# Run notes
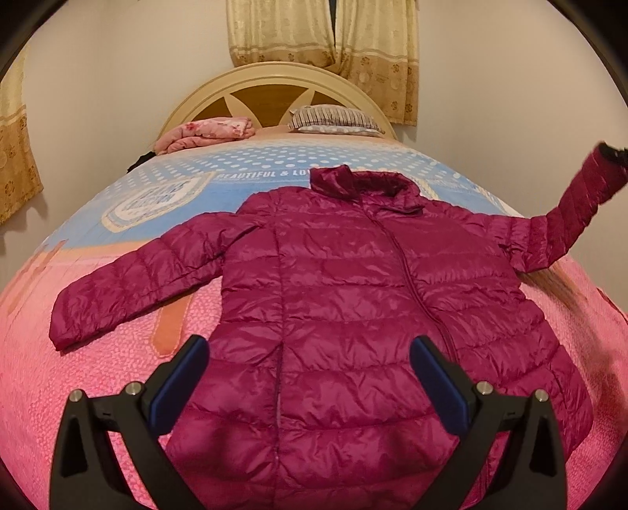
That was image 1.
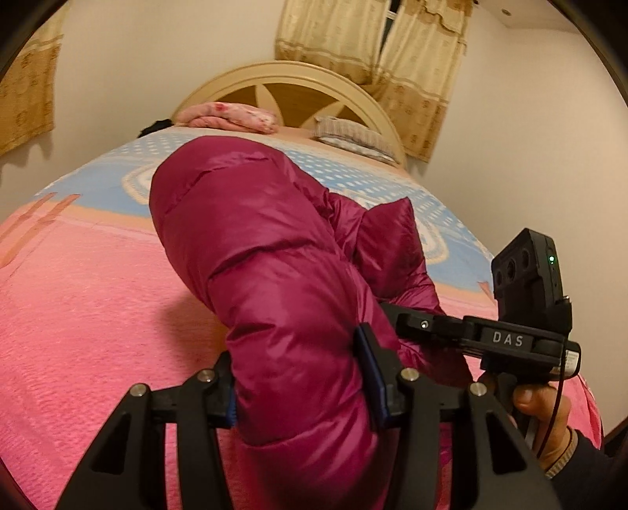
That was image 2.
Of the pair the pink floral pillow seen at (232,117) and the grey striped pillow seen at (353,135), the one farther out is the grey striped pillow.
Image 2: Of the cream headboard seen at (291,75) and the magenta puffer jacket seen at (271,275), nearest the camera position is the magenta puffer jacket.
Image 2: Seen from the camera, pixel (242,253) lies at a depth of 9 cm.
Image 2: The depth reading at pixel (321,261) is 10 cm.
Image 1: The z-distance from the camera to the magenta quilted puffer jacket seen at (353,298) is 23 cm.
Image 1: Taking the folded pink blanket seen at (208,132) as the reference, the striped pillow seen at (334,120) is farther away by 24 cm.
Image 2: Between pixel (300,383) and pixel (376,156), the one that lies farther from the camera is pixel (376,156).
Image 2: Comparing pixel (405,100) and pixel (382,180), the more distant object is pixel (405,100).
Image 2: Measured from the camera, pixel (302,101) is 145 cm away.
